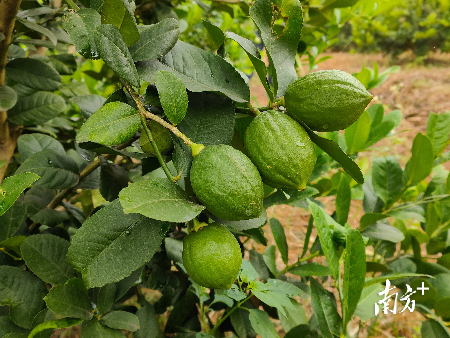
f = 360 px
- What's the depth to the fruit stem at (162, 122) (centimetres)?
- 30.4 centimetres
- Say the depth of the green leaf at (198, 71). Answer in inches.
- 13.3 inches
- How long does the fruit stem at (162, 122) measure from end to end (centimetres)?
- 8.7 centimetres
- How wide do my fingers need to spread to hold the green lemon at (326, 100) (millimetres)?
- 52 millimetres
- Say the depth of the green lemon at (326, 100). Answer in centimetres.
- 30.6 centimetres
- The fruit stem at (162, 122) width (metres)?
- 0.004 metres
